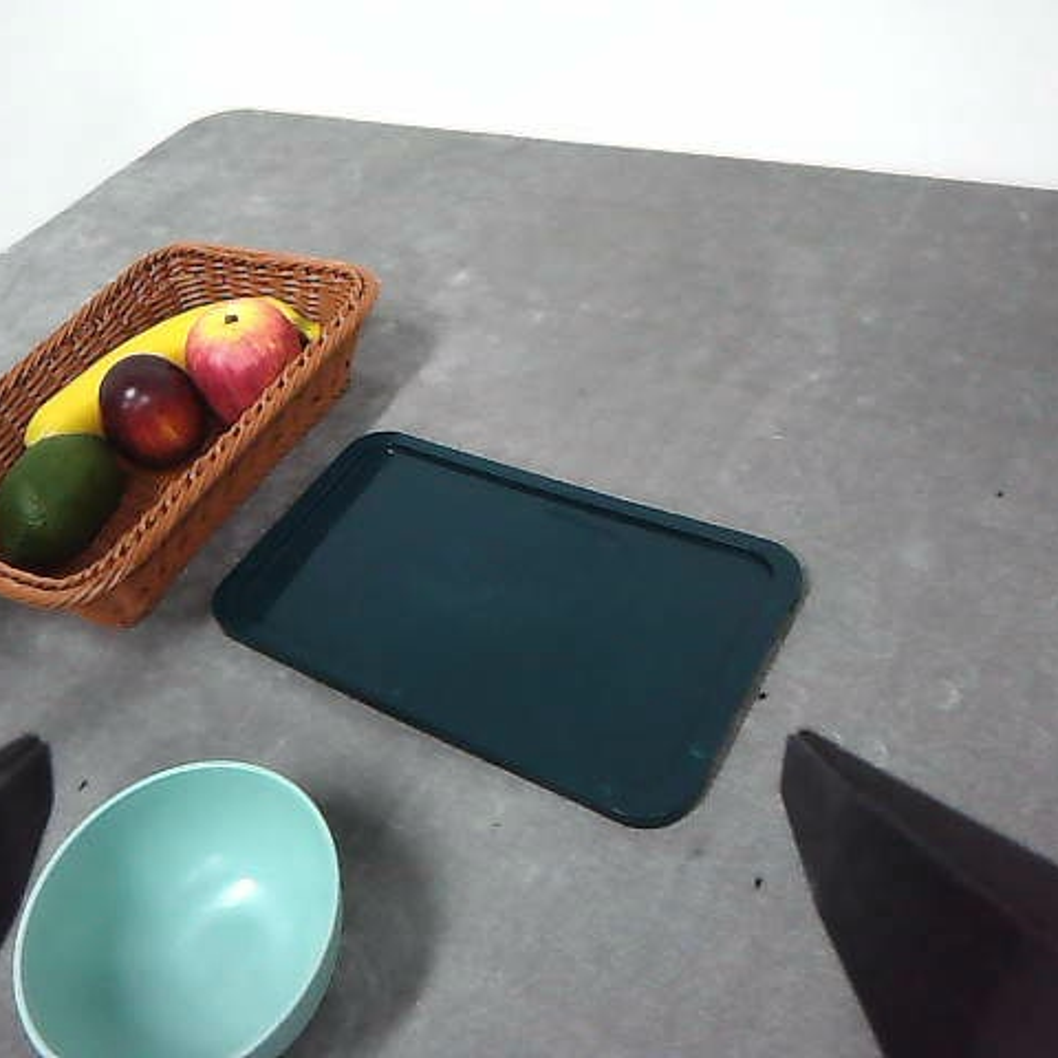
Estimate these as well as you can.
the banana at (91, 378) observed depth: 62 centimetres
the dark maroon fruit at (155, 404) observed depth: 57 centimetres
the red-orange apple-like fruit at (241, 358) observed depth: 57 centimetres
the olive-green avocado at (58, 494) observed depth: 54 centimetres
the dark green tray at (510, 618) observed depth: 49 centimetres
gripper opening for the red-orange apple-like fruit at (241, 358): 7 centimetres
